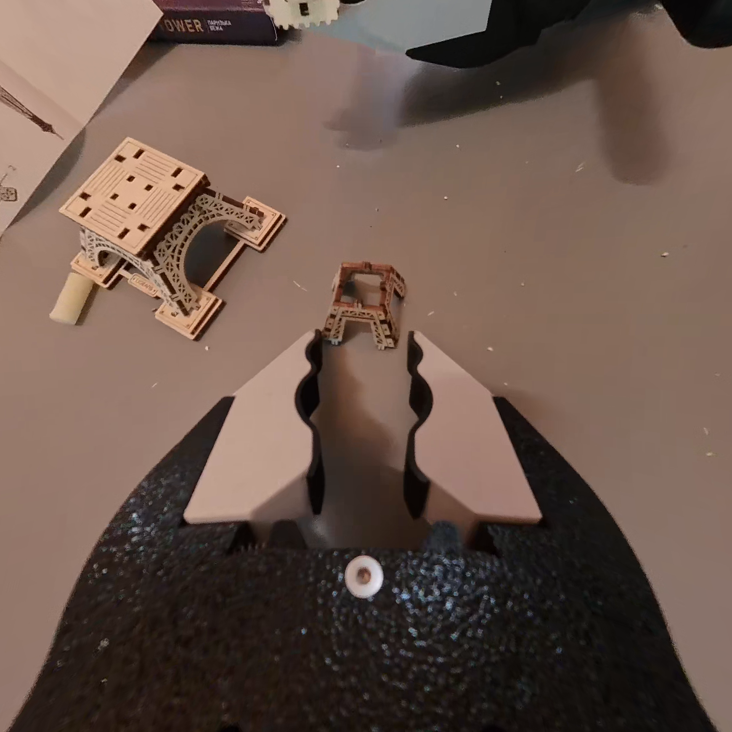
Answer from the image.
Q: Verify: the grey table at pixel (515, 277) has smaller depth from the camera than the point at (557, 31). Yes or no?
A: yes
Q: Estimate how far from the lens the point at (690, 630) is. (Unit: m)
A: 0.121 metres
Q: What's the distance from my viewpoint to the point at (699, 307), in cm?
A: 15.3 centimetres
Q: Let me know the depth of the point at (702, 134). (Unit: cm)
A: 17.8 centimetres
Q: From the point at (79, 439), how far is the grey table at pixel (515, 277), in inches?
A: 9.0 inches
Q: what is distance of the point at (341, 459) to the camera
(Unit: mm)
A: 141 millimetres
